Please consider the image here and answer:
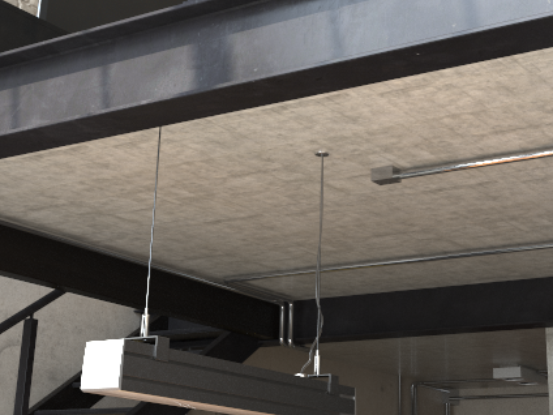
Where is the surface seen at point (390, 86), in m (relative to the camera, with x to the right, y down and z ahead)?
(0.32, -0.33, 3.17)

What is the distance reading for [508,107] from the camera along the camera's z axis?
3.30 metres

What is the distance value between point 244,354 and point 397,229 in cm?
178

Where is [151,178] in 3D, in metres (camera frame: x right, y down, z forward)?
(-0.44, -0.11, 4.13)

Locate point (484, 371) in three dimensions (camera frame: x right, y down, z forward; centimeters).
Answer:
(159, 124, 899)

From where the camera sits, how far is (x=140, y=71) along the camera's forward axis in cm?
286

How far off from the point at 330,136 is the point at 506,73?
731 mm

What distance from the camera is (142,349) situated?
2870 mm

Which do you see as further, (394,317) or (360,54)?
(394,317)

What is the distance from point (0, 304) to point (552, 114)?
3.62 metres

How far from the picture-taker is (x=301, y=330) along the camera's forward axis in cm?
629

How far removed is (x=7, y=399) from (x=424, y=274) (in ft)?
7.31

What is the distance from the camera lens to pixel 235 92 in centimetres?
262

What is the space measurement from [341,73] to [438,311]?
3.52 m

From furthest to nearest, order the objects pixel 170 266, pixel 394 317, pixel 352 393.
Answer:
1. pixel 394 317
2. pixel 170 266
3. pixel 352 393

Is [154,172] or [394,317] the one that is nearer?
[154,172]

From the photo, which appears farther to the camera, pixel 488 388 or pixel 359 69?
pixel 488 388

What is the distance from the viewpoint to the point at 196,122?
3.52m

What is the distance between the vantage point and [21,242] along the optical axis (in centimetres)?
485

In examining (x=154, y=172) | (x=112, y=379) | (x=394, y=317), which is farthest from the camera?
(x=394, y=317)

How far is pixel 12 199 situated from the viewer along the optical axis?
14.7 ft

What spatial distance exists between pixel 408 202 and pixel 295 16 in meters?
1.84

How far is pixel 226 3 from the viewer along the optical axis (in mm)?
2699
